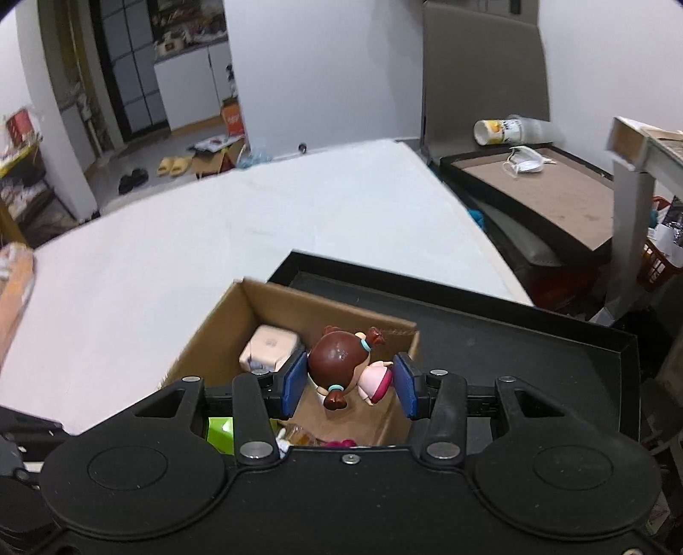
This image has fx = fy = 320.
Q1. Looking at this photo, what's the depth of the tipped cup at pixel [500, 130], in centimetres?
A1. About 62.7 cm

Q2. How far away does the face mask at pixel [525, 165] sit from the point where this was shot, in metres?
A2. About 0.587 m

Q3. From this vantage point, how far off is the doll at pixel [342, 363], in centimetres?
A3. About 12.7 cm

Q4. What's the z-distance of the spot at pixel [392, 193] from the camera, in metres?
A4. About 0.502 m

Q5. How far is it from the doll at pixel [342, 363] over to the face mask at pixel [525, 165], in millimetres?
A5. About 668 mm

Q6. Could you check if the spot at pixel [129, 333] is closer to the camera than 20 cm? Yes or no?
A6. No

